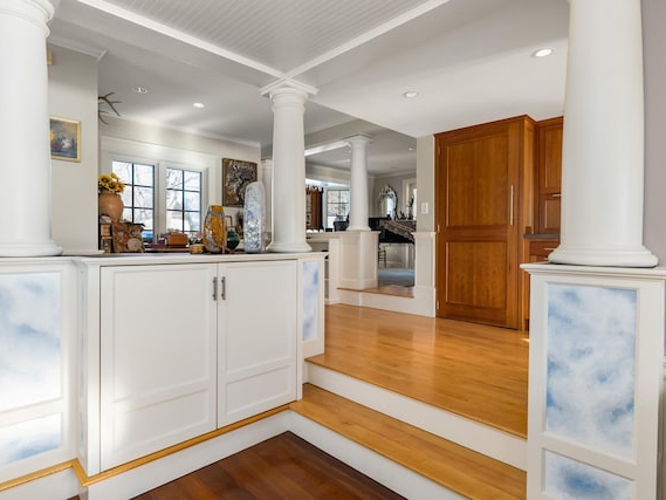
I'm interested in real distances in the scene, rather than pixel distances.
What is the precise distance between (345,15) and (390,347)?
238 cm

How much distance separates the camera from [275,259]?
2421 millimetres

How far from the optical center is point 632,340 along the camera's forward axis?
1311 mm

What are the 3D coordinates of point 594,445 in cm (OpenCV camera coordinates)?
(90, 68, 138)

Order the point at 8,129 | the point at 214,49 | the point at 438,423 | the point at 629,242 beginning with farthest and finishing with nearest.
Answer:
the point at 214,49 → the point at 438,423 → the point at 8,129 → the point at 629,242

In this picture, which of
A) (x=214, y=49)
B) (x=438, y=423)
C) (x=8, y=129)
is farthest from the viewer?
(x=214, y=49)

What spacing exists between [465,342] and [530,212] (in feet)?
5.26

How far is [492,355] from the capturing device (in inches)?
120

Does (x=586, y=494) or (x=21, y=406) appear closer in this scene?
(x=586, y=494)

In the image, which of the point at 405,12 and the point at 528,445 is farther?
the point at 405,12

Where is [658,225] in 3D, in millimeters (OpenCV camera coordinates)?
(1170, -88, 1444)

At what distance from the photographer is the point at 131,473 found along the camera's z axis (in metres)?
1.80

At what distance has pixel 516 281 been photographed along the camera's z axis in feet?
13.1

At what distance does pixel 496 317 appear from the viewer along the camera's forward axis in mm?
4124

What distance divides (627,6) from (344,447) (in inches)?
88.8

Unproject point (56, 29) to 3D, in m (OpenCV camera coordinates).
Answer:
(-1.97, -1.57, 2.75)

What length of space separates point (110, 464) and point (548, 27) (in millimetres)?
3197

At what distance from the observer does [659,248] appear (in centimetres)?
145

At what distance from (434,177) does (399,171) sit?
5241 millimetres

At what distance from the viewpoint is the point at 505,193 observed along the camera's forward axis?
4041mm

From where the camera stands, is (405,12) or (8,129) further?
(405,12)

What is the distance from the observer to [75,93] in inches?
117

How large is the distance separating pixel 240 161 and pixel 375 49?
14.0 feet
